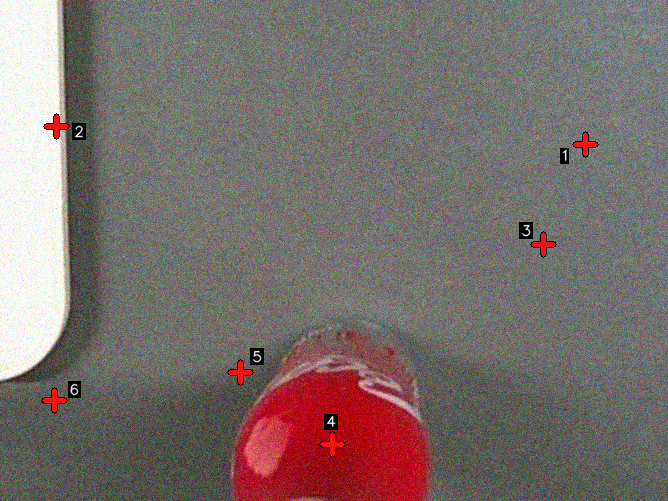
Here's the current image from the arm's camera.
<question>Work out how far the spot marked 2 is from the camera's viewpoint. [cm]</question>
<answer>30.3</answer>
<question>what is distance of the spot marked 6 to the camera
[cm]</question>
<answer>31.4</answer>
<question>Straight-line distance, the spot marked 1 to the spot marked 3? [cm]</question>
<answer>4.1</answer>
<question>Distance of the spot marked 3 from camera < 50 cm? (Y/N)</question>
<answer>Y</answer>
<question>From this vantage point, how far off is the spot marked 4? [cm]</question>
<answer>17.5</answer>
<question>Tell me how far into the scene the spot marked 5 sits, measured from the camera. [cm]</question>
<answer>30.8</answer>
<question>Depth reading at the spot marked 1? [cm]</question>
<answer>29.4</answer>
